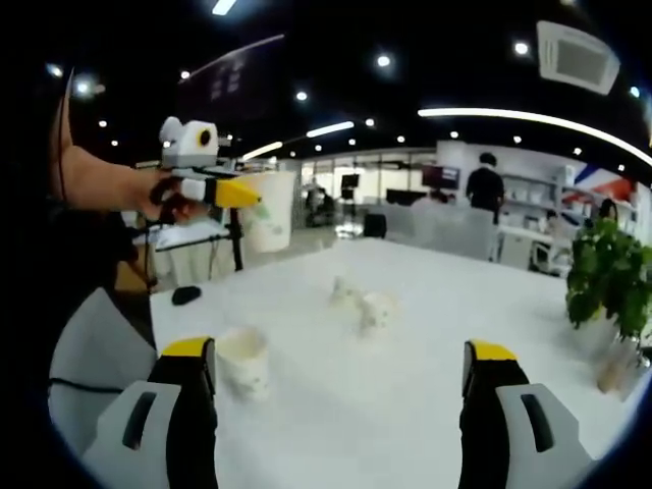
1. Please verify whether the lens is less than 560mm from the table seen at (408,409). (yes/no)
Yes.
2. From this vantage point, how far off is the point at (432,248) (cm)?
That's 111.9cm.
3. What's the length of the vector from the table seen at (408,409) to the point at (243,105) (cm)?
That's roughly 86.9cm.
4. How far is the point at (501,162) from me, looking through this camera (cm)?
349.6cm.
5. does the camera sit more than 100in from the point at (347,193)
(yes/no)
Yes.
